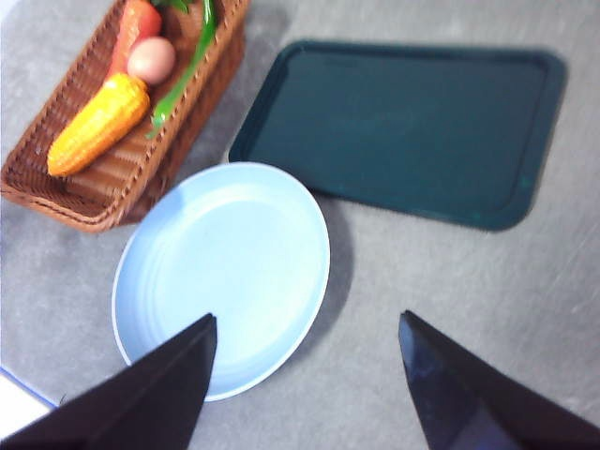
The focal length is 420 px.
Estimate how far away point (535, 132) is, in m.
0.313
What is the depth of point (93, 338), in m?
0.390
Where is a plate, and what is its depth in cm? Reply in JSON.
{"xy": [232, 247], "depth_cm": 37.5}
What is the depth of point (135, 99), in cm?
44.2
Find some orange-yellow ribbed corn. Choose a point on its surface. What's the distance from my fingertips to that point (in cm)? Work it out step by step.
Where the fingertips would meet: at (310, 325), depth ≈ 12.3 cm
Orange-yellow ribbed corn: at (119, 105), depth ≈ 43.6 cm
Ahead = object depth − fingertip depth = 43.6 − 12.3 = 31.3 cm
Right of the fingertips ≈ -19.4 cm
Down from the fingertips ≈ -15.1 cm
Straight-line distance = √(ahead² + right² + down²) = √(31.3² + (-19.4)² + (-15.1)²) = 39.8 cm
